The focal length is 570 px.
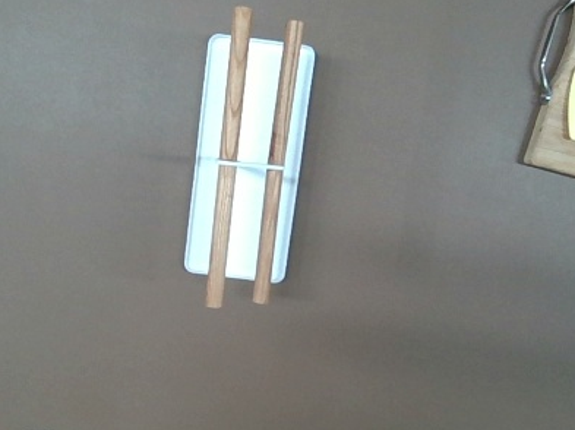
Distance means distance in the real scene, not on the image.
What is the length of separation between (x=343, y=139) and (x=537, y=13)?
0.227m

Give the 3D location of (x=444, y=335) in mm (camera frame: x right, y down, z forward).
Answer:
(169, 131, 615)

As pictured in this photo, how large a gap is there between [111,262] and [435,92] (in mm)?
374

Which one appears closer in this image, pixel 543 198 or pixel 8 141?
pixel 8 141

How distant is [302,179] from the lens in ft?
1.931

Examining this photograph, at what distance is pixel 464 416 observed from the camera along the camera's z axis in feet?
2.054

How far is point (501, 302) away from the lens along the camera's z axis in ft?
2.016

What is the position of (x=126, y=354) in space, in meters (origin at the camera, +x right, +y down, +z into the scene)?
(-0.174, 0.151, 0.596)

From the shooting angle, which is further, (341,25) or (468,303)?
(468,303)

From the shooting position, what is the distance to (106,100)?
0.568 m

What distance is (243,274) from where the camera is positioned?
1.870ft

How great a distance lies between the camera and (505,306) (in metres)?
0.616

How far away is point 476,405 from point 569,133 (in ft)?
0.998

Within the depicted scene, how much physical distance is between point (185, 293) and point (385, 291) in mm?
213

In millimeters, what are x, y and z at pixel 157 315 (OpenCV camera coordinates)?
(-139, 107, 594)

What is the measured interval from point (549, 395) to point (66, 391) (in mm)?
534

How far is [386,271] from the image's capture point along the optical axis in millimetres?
604

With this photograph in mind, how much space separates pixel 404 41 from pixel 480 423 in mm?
419

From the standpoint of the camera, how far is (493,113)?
0.593 m

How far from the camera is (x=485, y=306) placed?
61.4 cm

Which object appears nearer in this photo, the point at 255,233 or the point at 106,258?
the point at 255,233
